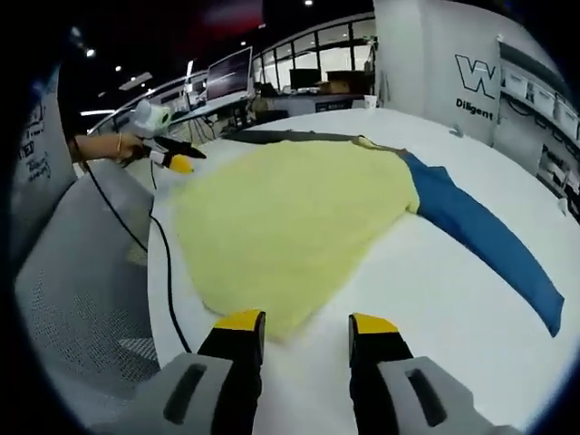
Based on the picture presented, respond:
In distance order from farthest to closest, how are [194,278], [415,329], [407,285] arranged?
1. [194,278]
2. [407,285]
3. [415,329]

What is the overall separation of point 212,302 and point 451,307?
212 millimetres

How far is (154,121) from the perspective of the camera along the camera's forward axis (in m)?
0.254

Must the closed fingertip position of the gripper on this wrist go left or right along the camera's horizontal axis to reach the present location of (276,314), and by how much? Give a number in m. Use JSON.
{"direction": "left", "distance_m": 0.029}

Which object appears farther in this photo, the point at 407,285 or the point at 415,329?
the point at 407,285

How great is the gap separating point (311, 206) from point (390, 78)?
275.6cm

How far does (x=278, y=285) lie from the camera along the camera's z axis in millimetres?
157

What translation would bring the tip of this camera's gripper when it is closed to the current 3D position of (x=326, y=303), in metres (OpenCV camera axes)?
(0.010, 0.006, 0.015)

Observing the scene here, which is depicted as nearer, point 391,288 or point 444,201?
point 391,288

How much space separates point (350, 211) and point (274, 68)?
19.623 feet

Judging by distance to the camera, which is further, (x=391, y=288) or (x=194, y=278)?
(x=194, y=278)

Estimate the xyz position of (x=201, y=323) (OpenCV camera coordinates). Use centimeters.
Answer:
(-8.4, 8.4, 13.3)

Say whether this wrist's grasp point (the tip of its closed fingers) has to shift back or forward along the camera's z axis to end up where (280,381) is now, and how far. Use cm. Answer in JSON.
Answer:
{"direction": "back", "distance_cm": 2.9}

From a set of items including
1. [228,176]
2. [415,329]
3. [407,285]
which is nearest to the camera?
[415,329]

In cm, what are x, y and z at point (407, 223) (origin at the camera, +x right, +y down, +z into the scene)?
(12.5, -0.3, 19.8)

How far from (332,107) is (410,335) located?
2507 mm

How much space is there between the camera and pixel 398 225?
197mm

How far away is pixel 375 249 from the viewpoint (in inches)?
6.93

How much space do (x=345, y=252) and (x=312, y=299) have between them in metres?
0.057

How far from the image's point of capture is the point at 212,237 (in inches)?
8.27

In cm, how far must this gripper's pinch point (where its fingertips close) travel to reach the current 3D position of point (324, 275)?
3.6

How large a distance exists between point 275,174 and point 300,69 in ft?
9.839

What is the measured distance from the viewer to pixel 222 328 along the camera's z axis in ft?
0.271

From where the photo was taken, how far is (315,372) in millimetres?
102

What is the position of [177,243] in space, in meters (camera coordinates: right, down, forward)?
(-0.159, 0.022, 0.211)

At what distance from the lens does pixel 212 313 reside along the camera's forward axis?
0.463 ft

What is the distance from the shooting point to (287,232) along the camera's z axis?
20.4cm
